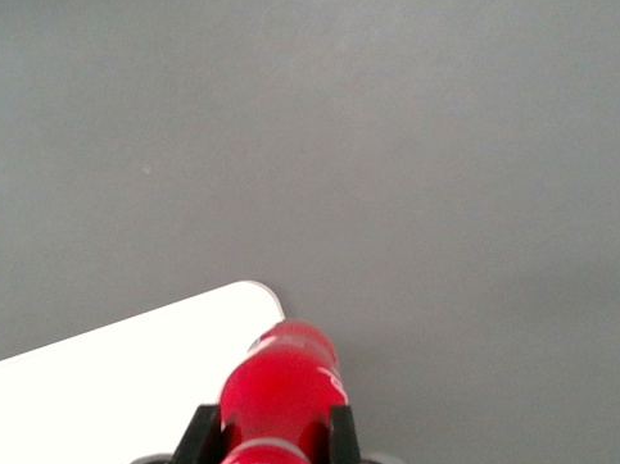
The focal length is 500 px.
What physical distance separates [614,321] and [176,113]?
483 millimetres

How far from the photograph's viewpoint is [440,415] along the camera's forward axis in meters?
0.510

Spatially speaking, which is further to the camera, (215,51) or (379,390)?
(379,390)

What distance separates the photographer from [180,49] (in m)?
0.466

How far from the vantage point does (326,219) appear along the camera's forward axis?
1.595 feet

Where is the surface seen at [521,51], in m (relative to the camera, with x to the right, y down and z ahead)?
(0.197, -0.167, 0.473)

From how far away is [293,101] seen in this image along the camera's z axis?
1.554 ft

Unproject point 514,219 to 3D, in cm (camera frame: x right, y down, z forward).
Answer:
(20.0, -1.2, 49.0)

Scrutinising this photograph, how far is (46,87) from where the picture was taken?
0.468m

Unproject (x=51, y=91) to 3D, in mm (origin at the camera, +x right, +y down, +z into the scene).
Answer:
(-244, -133, 468)

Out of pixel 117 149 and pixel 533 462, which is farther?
pixel 533 462

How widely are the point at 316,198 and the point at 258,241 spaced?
71 mm

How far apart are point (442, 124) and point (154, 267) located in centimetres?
31.2

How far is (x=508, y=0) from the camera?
467 millimetres

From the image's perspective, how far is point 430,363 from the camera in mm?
504

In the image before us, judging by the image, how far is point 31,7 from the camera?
0.459 meters

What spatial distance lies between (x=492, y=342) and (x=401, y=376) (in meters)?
0.099

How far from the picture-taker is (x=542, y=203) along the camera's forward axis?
48.9 cm

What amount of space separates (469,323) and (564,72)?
0.840 ft

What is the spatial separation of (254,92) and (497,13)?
235 millimetres

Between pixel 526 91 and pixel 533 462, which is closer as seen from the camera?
pixel 526 91
